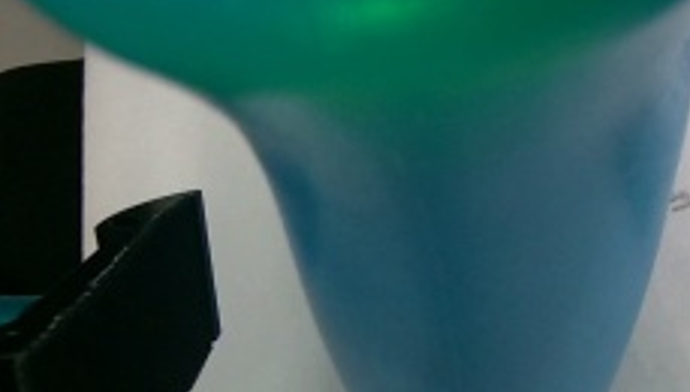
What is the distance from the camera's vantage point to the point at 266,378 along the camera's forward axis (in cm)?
16.8

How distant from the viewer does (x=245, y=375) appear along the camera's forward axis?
0.170 metres

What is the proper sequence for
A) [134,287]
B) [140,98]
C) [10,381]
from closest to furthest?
[10,381] → [134,287] → [140,98]

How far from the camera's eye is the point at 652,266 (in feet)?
0.521

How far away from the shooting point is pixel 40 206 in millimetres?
343

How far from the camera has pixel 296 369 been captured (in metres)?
0.167

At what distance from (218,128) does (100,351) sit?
0.145 m

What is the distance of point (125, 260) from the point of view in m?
0.082

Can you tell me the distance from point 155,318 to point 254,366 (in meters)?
0.086

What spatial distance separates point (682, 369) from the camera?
14.4 centimetres

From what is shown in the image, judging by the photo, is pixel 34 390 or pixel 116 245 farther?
pixel 116 245

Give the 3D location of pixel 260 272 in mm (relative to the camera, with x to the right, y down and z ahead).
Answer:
(-22, 21, 184)

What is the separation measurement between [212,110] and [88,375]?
155 millimetres

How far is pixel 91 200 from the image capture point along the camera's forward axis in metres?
0.211

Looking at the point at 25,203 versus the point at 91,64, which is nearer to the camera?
the point at 91,64

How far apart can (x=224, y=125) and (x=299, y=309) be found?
0.233 feet

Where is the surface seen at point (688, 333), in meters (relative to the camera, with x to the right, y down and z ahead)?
(0.083, 0.033, 0.148)

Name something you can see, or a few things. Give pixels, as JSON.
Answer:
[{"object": "blurred bottle", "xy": [471, 266]}]
